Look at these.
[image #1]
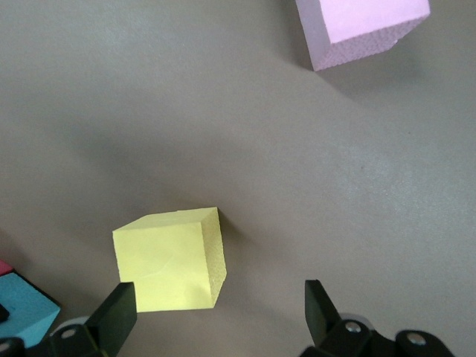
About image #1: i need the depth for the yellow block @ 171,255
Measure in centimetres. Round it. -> approximately 19 centimeters
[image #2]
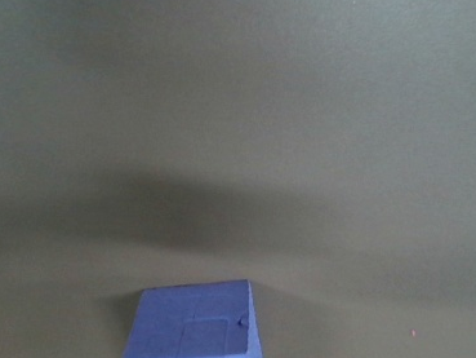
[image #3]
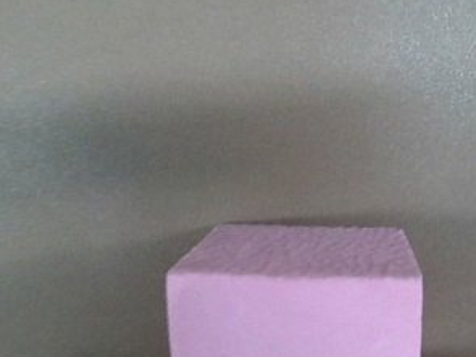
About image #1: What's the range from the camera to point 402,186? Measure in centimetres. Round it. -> approximately 23 centimeters
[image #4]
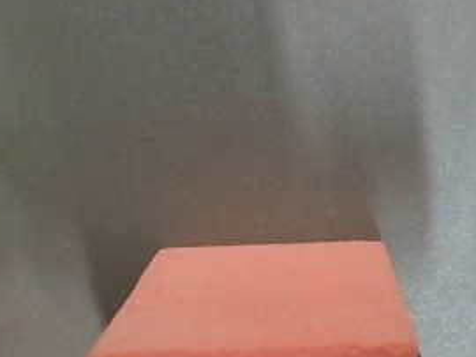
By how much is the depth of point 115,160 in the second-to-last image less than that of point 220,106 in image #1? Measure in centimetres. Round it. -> 3 centimeters
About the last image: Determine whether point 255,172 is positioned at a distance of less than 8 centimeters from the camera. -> no
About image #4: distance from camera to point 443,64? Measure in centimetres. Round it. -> approximately 17 centimeters
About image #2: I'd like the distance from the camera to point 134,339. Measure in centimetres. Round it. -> approximately 24 centimeters
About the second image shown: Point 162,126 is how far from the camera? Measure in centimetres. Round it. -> approximately 24 centimeters
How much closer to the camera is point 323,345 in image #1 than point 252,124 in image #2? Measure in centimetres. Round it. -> 14 centimeters
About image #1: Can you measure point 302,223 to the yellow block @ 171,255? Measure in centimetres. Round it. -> approximately 11 centimeters
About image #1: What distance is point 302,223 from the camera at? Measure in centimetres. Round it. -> approximately 24 centimeters
